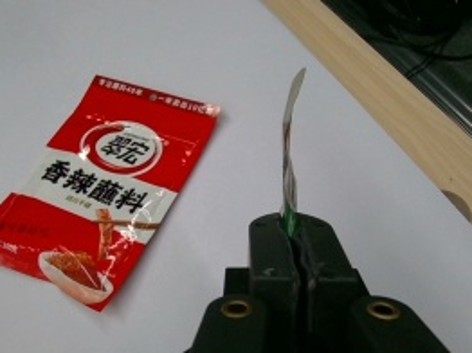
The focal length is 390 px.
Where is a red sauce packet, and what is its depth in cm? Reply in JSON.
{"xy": [69, 229], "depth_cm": 34.2}
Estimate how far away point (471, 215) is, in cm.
37.8
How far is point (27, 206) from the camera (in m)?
0.359
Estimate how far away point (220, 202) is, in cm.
36.8
